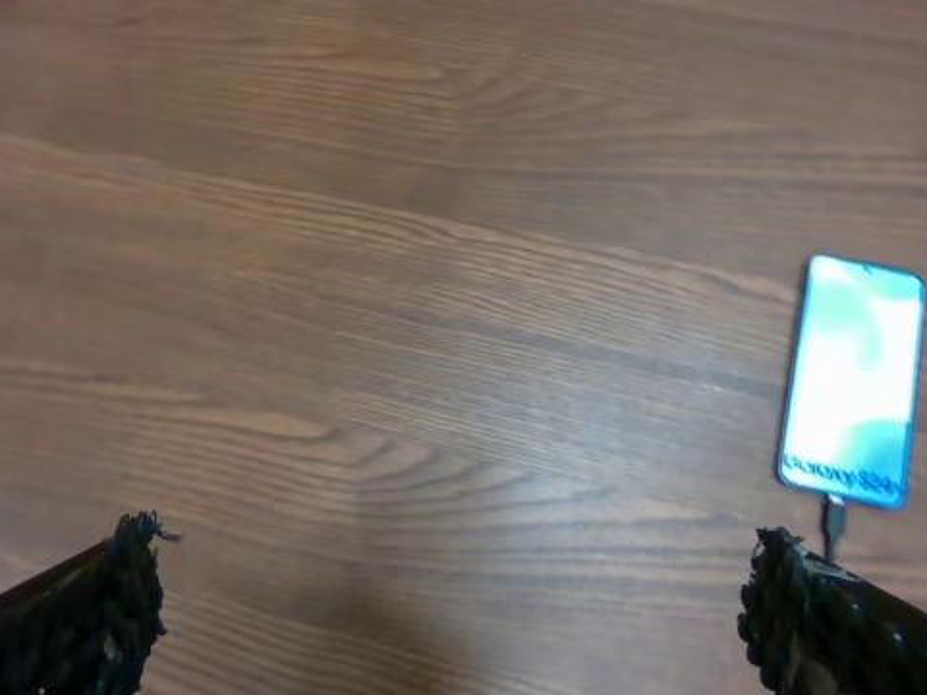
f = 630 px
If I'm looking through this camera, how far away is the phone at pixel 848,423 (mm)? Just the number. Answer: 395
Any idea how wide the phone at pixel 848,423 is (mm)? Just the number. Answer: 77
What's the real length of the phone at pixel 848,423, longest dimension (mm)? Just the number. Answer: 158
